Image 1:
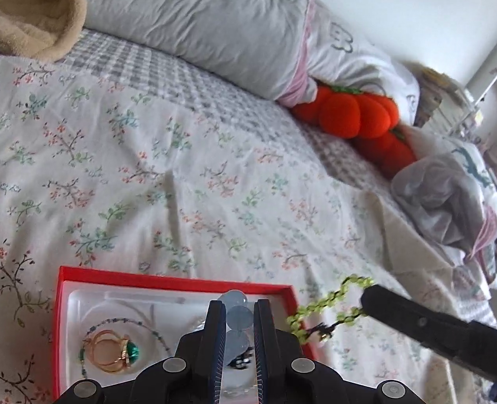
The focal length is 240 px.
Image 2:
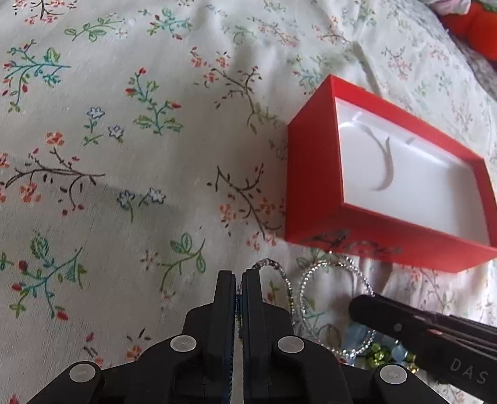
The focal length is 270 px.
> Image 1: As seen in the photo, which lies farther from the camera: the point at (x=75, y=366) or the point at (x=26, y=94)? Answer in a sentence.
Depth comparison of the point at (x=75, y=366) and the point at (x=26, y=94): the farther is the point at (x=26, y=94).
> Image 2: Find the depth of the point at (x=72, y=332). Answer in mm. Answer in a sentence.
The distance between the lens and the point at (x=72, y=332) is 117 mm.
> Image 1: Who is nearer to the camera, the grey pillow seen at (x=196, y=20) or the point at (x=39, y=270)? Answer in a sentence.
Checking the grey pillow seen at (x=196, y=20) against the point at (x=39, y=270), the one with less depth is the point at (x=39, y=270).
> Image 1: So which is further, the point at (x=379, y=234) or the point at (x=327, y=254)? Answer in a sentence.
From the camera's viewpoint, the farther of the point at (x=379, y=234) and the point at (x=327, y=254) is the point at (x=379, y=234).
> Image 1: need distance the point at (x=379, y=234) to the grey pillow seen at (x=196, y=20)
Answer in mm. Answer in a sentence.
The segment joining the point at (x=379, y=234) and the grey pillow seen at (x=196, y=20) has a length of 594 mm.
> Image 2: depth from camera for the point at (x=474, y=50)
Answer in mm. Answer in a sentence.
The point at (x=474, y=50) has a depth from the camera of 638 mm.
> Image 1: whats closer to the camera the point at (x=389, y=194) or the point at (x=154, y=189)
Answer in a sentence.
In the comparison between the point at (x=389, y=194) and the point at (x=154, y=189), the closer to the camera is the point at (x=154, y=189).
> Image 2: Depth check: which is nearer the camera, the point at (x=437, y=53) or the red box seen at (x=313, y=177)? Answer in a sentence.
Between the point at (x=437, y=53) and the red box seen at (x=313, y=177), the one that comes first in depth is the red box seen at (x=313, y=177).
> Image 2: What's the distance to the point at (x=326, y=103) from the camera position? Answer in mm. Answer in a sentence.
In camera coordinates, the point at (x=326, y=103) has a depth of 182 mm.
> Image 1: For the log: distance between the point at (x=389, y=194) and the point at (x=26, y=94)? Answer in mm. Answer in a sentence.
The estimated distance from the point at (x=26, y=94) to the point at (x=389, y=194) is 789 mm.
